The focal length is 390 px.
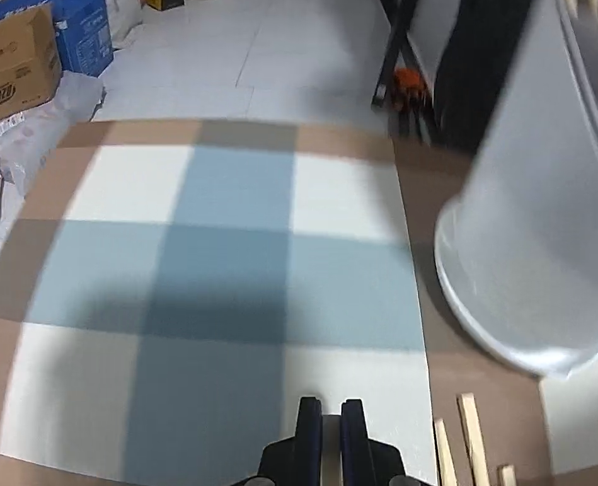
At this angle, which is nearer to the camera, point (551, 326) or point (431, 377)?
point (551, 326)

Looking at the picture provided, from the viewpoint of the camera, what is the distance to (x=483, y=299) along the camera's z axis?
0.15 metres

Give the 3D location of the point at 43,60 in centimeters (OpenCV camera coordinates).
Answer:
(-58.1, -44.9, 67.8)

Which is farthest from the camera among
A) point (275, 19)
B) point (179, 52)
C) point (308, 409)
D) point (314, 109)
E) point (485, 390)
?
point (275, 19)

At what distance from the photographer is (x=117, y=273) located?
0.560 ft

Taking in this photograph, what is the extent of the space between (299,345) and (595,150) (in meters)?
0.13

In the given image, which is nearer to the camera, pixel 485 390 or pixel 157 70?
pixel 485 390

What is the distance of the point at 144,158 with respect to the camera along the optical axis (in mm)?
219

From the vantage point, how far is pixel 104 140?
0.745ft

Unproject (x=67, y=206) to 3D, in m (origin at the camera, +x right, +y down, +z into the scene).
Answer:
(-0.130, -0.026, 0.192)

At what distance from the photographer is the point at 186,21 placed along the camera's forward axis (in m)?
1.32

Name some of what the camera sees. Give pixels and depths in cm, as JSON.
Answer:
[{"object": "checked worktop", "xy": [228, 278], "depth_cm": 17.6}, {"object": "grey plastic holder", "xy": [581, 240], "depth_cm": 9.9}]

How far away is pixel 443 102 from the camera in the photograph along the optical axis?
505mm

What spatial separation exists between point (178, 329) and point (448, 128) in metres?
0.46

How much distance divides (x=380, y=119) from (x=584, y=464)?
3.149 ft

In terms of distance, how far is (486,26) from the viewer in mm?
387

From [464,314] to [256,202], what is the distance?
11.8cm

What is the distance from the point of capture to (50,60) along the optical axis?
729 millimetres
